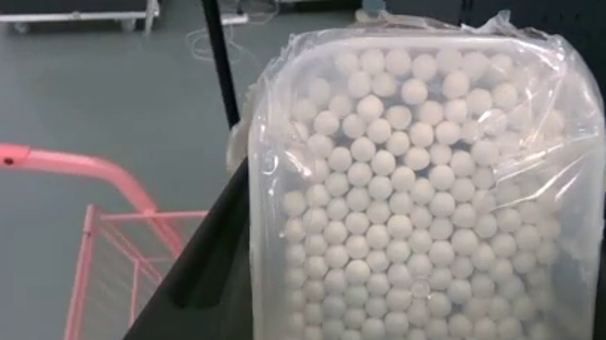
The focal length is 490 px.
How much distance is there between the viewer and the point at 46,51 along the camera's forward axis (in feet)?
7.73

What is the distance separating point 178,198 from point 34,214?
437 millimetres

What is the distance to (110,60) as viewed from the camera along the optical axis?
7.631 ft

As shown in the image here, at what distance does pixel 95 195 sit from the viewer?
5.711 feet

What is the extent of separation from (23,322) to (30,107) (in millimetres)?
979

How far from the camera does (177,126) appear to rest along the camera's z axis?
201.6 centimetres

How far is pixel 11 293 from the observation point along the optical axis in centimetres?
149.6

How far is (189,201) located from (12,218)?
1.754 ft

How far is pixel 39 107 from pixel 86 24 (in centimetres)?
61.7

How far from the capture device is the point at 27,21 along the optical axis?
236.4 cm

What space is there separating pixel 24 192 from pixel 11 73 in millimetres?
745

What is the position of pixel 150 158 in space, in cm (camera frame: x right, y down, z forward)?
(-55.5, -4.2, 189.3)

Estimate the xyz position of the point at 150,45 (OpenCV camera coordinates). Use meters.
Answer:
(-0.707, -0.585, 2.422)

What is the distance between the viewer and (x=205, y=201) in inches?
68.45

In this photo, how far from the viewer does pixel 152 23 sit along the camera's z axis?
254.5cm

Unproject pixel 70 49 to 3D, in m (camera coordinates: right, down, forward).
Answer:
(-1.039, -0.542, 2.372)

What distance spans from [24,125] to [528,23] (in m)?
1.95

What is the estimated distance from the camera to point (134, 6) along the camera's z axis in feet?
7.86
